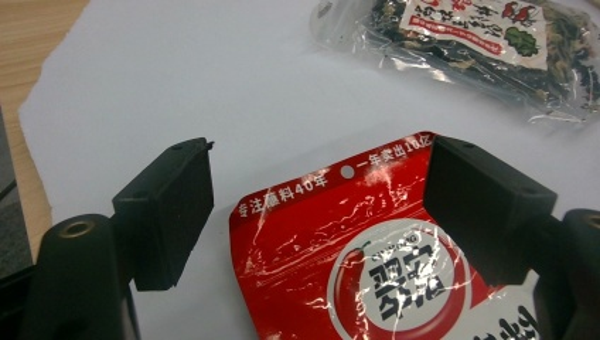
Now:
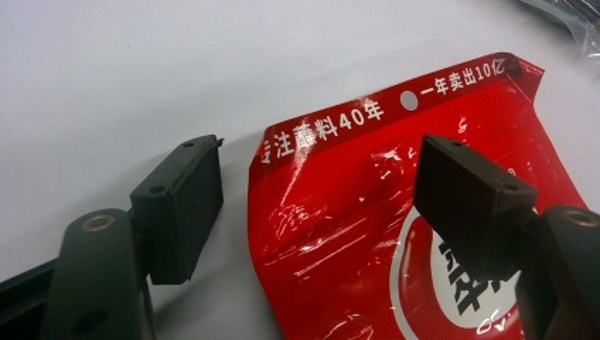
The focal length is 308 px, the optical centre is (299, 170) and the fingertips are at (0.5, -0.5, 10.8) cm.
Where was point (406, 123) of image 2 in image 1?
[345, 188]
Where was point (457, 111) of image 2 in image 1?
[388, 176]
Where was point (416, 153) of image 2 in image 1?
[353, 208]
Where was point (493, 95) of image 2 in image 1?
[421, 162]
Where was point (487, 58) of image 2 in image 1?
[414, 136]
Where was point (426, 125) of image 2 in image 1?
[361, 188]
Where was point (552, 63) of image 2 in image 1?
[501, 126]
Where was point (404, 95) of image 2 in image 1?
[343, 169]
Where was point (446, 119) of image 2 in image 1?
[378, 183]
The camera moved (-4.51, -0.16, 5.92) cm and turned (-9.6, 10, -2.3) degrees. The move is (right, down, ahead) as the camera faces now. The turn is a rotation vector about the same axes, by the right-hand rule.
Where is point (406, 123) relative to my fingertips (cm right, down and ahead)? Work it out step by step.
Same point in image 1: (345, 188)
Lens distortion: small
With the camera's turn undone = (345, 188) rotated by (9.6, -10, 2.3) degrees = (291, 137)
Parallax in x = 291 − 406 = -115 px
Pixels from centre = 291 − 299 = -8 px
Depth = (focal length × move right − pixels from centre × move ahead) / parallax = (308 × (-4.51) − (-8) × 5.92) / (-115) = (-1389.08 − (-47.36)) / (-115) = -1341.72 / (-115) = 11.7 cm
Right of the camera = (x − centre x) × depth / focal length = (406 − 299) × 11.7 / 308 = 4.1 cm
Down from the camera = (y − centre y) × depth / focal length = (123 − 170) × 11.7 / 308 = -1.8 cm
Offset = (right, down, depth) − fingertips = (4.1, -1.8, 11.7) − (0.5, -0.5, 10.8) = (3.6, -1.3, 0.9) cm
Is that point where the fingertips would close? maybe
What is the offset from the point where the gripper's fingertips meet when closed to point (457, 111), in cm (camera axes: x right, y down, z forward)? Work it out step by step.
Same point in image 1: (388, 176)
Lens distortion: small
With the camera's turn undone = (388, 176) rotated by (9.6, -10, 2.3) degrees = (333, 127)
Parallax in x = 333 − 457 = -124 px
Pixels from centre = 333 − 299 = 34 px
Depth = (focal length × move right − pixels from centre × move ahead) / parallax = (308 × (-4.51) − 34 × 5.92) / (-124) = (-1389.08 − 201.28) / (-124) = -1590.36 / (-124) = 12.8 cm
Right of the camera = (x − centre x) × depth / focal length = (457 − 299) × 12.8 / 308 = 6.6 cm
Down from the camera = (y − centre y) × depth / focal length = (111 − 170) × 12.8 / 308 = -2.5 cm
Offset = (right, down, depth) − fingertips = (6.6, -2.5, 12.8) − (0.5, -0.5, 10.8) = (6.1, -2.0, 2.0) cm
Is that point where the fingertips would close? no
